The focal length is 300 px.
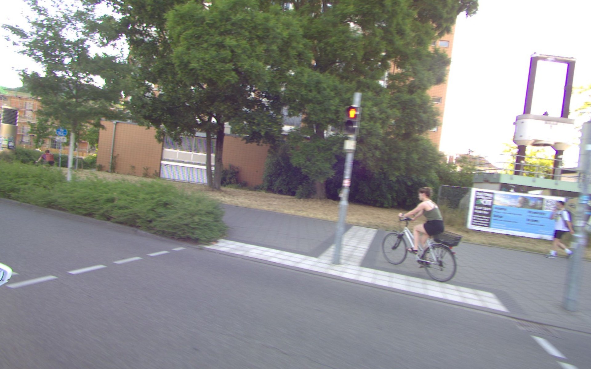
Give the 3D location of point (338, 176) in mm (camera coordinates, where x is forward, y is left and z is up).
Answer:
(23200, -3207, 1168)

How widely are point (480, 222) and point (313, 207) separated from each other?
765 cm

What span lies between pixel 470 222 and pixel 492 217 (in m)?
0.84

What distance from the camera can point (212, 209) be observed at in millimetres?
7365

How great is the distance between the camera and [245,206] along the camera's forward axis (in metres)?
13.9

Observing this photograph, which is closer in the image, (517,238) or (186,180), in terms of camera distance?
(517,238)

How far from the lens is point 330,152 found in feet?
43.9

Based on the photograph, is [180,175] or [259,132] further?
[180,175]

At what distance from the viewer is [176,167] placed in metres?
29.0

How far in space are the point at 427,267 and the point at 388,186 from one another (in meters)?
14.8

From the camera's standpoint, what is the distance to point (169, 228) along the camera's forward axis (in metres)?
6.83

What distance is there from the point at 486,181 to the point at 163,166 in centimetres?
2624

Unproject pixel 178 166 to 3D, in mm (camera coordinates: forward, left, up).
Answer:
(28950, 11232, 2412)

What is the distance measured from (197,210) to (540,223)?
44.7 ft

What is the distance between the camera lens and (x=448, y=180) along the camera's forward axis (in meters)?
23.3

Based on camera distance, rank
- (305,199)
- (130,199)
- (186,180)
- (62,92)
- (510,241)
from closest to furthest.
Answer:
(130,199)
(62,92)
(510,241)
(305,199)
(186,180)

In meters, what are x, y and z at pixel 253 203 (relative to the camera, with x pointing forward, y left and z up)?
(14.76, 2.12, -0.52)

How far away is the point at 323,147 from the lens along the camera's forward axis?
43.2 ft

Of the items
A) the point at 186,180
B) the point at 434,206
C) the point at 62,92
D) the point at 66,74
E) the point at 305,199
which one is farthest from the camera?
the point at 186,180

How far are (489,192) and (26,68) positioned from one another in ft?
57.6

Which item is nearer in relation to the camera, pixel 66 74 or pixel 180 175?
pixel 66 74

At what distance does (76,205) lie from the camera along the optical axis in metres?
7.87

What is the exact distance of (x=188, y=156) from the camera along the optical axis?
28971mm
